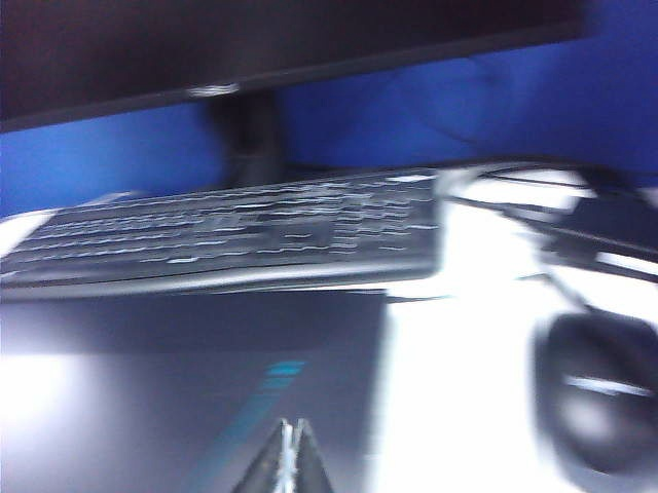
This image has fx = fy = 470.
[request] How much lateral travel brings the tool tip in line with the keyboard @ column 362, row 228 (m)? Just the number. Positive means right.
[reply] 0.026
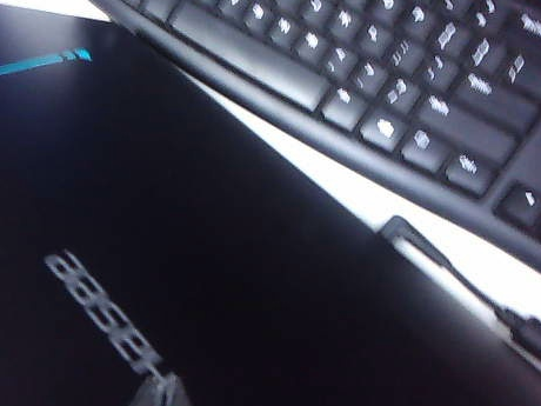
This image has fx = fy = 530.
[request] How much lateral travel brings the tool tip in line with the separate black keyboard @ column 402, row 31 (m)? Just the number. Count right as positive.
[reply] 0.106
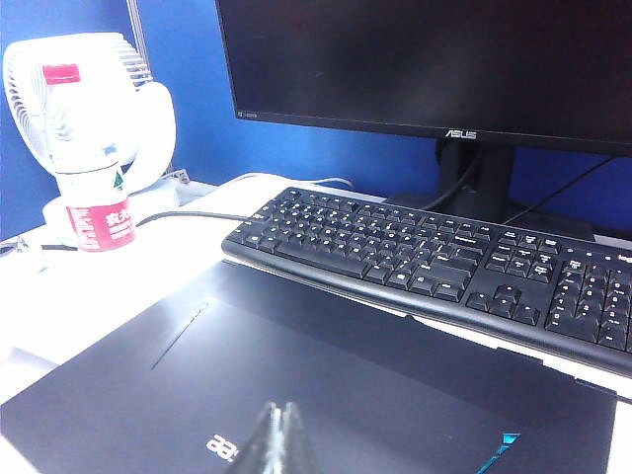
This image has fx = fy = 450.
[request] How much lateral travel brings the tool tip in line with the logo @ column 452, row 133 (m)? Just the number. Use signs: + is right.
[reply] 0.132
